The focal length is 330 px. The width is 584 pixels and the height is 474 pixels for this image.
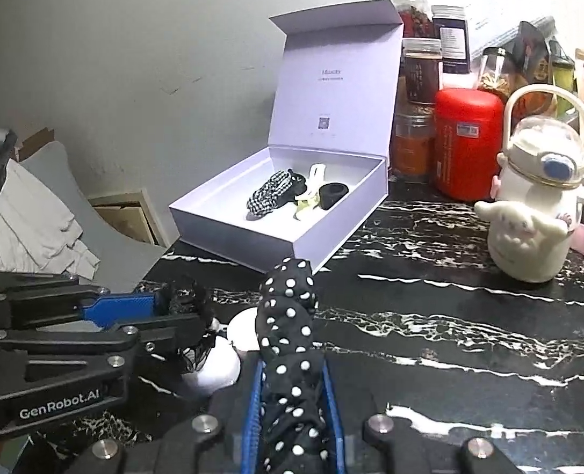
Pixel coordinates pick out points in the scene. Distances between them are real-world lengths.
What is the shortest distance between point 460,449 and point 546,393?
8.79 inches

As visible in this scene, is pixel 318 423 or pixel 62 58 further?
pixel 62 58

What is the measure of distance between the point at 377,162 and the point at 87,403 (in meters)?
0.450

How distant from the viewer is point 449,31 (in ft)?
1.315

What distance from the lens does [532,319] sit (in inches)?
9.93

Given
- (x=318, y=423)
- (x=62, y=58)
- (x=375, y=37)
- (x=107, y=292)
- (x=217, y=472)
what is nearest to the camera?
(x=217, y=472)

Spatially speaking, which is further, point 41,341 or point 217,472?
point 41,341

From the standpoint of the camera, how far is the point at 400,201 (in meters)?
0.465

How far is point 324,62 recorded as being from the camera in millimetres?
497

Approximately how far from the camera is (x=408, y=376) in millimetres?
238

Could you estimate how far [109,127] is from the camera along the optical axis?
0.872 metres

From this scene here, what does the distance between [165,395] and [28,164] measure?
0.940 meters

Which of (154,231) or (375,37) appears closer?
(375,37)

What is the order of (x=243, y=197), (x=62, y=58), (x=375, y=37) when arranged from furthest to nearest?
(x=62, y=58) > (x=243, y=197) > (x=375, y=37)

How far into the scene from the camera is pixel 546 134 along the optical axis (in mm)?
223

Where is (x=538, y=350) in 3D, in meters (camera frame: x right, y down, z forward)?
(0.223, 0.095, 0.223)

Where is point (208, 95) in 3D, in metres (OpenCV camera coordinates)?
(-0.197, -0.344, 0.727)

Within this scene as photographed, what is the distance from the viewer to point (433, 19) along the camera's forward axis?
16.24 inches

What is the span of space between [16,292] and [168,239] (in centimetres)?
97.8

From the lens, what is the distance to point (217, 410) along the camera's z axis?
8.0 cm

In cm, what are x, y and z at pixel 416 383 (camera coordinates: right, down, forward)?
(10.0, 11.5, 23.1)

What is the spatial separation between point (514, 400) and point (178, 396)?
0.287 m

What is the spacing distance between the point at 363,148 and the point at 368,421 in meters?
0.445
